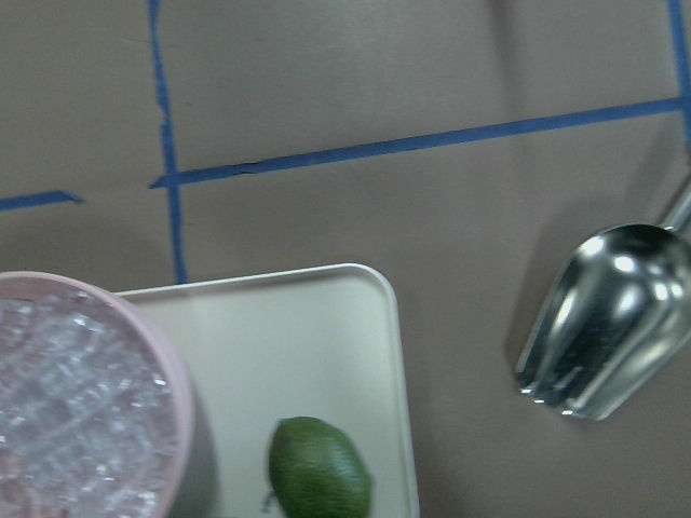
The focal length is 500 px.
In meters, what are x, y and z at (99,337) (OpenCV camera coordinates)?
(-0.168, 0.054, 0.339)

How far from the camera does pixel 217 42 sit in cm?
39.6

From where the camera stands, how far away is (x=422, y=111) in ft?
1.270

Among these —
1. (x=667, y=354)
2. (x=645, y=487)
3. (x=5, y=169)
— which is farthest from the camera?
(x=5, y=169)

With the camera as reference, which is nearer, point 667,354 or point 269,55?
point 667,354

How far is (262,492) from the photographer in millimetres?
386

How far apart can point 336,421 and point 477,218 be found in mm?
190

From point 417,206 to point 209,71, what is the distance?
0.196 meters

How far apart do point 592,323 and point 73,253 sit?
0.399 m

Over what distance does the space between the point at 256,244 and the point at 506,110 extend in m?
0.220

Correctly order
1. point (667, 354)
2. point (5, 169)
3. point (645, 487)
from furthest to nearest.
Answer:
point (5, 169) → point (645, 487) → point (667, 354)

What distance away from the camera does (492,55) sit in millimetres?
385

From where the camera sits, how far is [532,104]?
38.3cm

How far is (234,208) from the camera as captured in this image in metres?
0.394

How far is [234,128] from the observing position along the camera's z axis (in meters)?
0.395

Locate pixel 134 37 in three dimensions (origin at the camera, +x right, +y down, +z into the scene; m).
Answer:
(-0.170, -0.177, 0.400)

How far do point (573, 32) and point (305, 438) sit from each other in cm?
36.0

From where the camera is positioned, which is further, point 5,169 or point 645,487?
point 5,169

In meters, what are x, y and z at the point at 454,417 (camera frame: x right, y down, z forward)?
(0.082, 0.123, 0.384)

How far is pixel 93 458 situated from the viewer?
0.339 metres

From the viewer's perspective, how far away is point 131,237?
0.399 m

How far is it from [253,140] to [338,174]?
7.3 centimetres

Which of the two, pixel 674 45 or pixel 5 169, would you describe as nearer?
pixel 674 45
